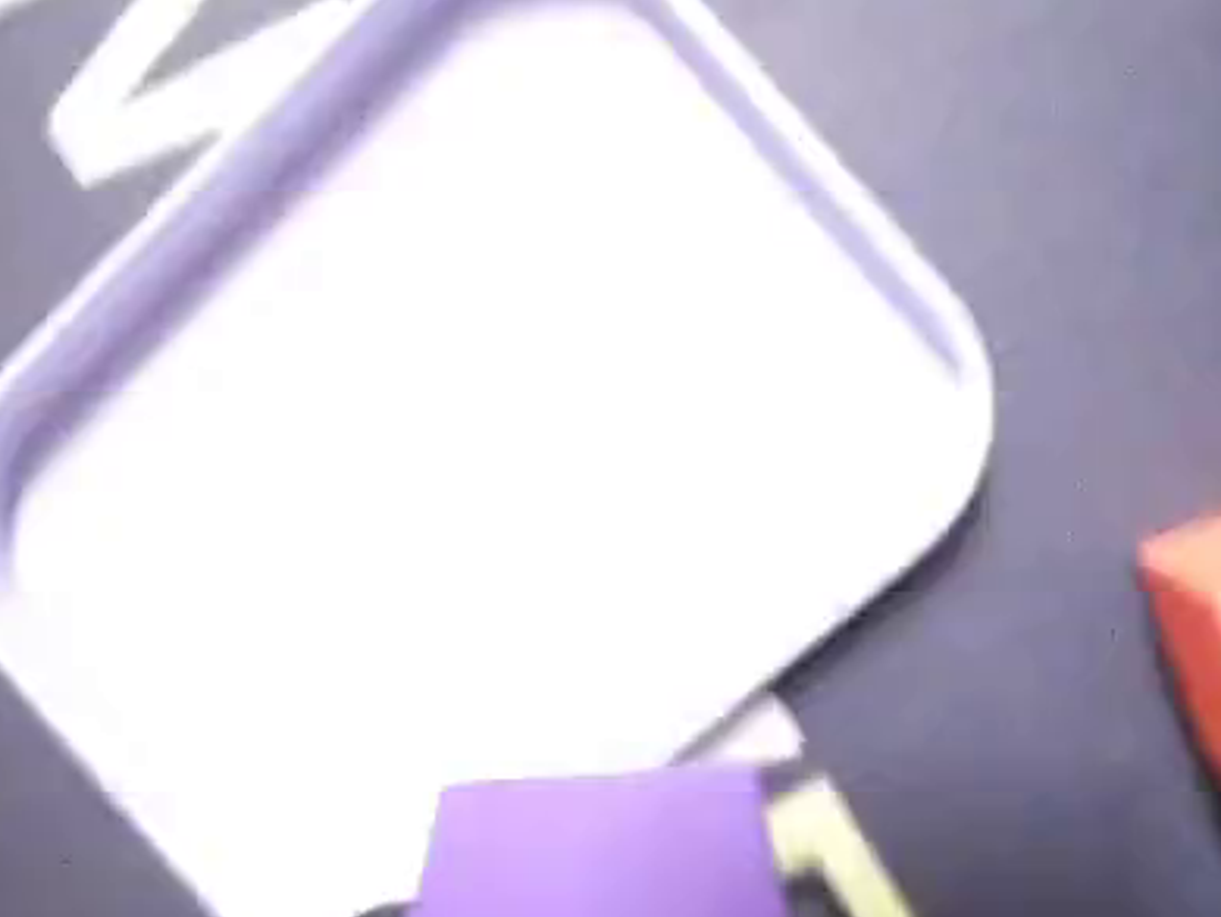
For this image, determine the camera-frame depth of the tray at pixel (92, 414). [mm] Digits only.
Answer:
142
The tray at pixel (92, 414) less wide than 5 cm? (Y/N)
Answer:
N
